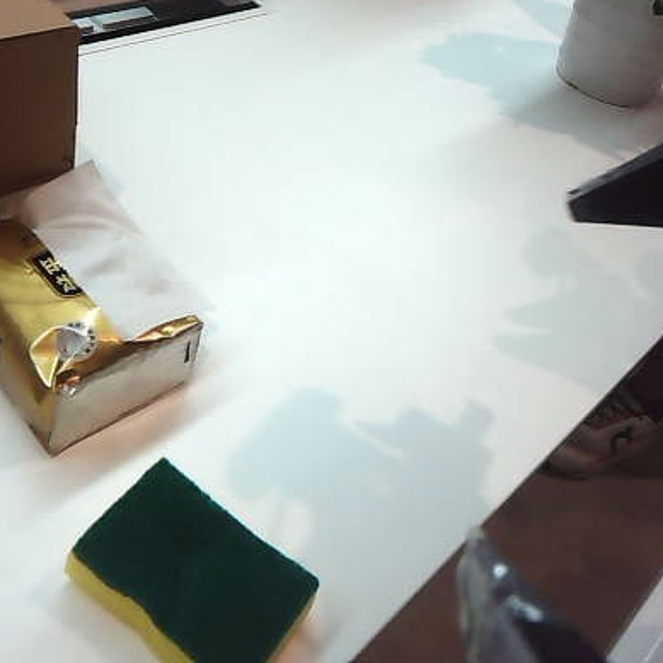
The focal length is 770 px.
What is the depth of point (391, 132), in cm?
77.2
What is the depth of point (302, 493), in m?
0.445
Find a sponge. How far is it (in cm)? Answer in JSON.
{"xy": [208, 593], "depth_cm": 36.3}
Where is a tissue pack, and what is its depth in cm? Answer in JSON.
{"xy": [48, 343], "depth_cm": 41.5}
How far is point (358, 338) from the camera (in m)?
0.547
